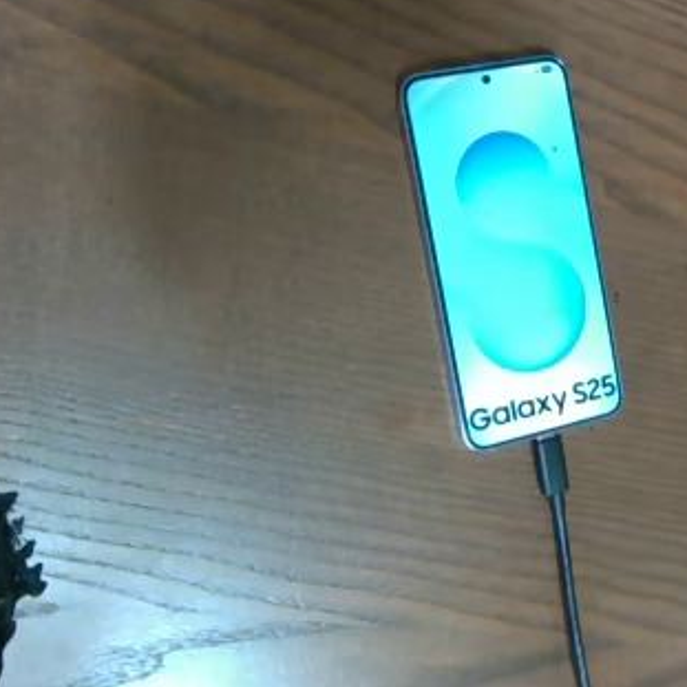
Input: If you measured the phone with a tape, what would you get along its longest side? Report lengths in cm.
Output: About 14.4 centimetres.
